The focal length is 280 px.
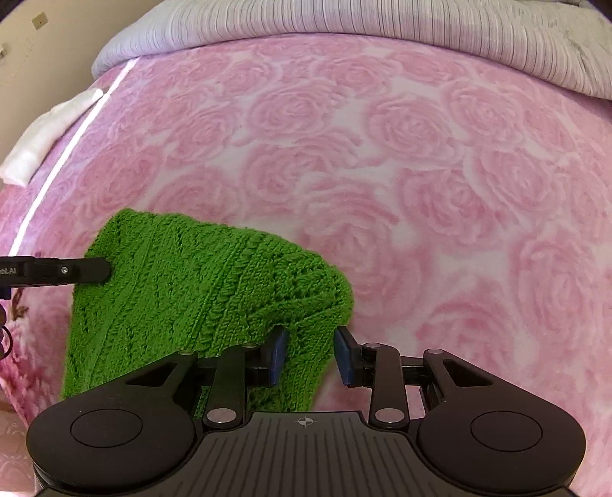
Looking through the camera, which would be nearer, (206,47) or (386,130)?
(386,130)

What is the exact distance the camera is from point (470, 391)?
0.061 m

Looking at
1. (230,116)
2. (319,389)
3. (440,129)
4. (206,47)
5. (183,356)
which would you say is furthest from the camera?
(206,47)

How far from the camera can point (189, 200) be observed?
27.2cm

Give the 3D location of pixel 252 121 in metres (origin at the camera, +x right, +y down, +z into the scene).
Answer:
(-0.065, -0.181, 0.323)

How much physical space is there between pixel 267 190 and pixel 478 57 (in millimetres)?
493

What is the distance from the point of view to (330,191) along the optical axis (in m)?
0.253

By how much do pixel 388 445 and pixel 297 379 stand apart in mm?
95

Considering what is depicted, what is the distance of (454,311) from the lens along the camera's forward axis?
182mm

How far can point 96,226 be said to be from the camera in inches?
10.86

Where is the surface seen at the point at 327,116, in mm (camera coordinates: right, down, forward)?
(29, -177, 308)

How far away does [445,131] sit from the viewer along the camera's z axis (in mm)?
276

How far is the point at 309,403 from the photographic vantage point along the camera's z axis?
5.46 inches

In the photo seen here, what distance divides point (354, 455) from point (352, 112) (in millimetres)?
344

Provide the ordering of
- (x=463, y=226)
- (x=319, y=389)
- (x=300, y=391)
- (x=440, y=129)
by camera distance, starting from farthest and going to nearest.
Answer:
(x=440, y=129), (x=463, y=226), (x=319, y=389), (x=300, y=391)

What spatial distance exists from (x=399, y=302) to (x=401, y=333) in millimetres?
23

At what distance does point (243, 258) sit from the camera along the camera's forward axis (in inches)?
5.83

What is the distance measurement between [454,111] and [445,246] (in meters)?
0.216

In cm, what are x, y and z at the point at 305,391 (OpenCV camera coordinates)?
(0.1, 6.6, 13.9)

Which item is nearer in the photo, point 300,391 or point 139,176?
point 300,391

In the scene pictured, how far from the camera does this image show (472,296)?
0.185m

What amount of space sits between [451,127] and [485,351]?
0.835 feet

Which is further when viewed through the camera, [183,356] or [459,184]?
[459,184]
